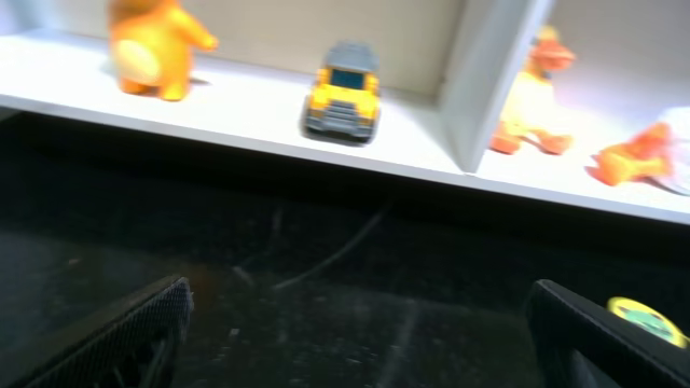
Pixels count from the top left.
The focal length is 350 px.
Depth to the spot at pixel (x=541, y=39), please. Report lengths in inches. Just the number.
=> 13
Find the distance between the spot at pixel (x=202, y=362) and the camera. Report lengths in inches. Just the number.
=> 9
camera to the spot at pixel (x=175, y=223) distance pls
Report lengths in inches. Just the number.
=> 13
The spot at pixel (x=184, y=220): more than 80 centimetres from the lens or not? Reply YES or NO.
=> NO
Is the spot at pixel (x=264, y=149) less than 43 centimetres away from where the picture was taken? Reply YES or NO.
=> YES
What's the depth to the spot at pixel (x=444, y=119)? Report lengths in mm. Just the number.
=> 375
